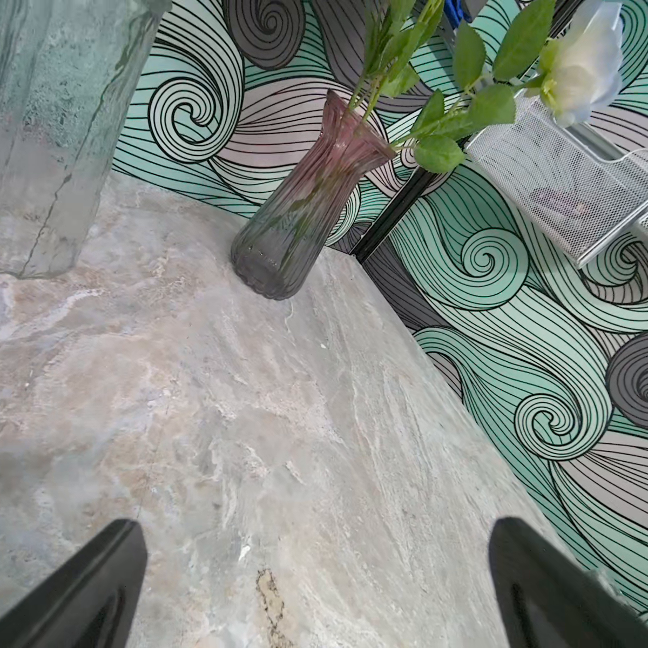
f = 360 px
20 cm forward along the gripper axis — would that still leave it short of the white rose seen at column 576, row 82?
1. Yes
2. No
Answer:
1
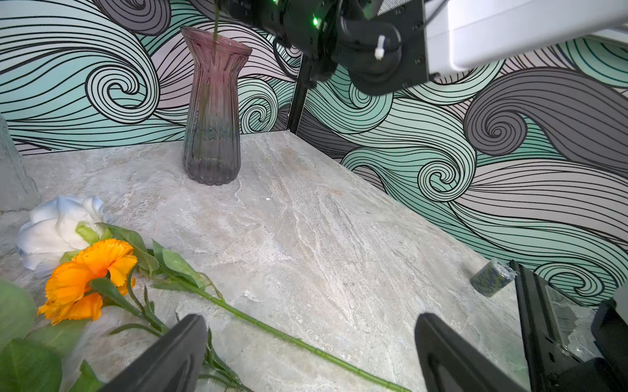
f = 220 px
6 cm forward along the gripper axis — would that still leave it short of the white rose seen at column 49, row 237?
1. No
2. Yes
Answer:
2
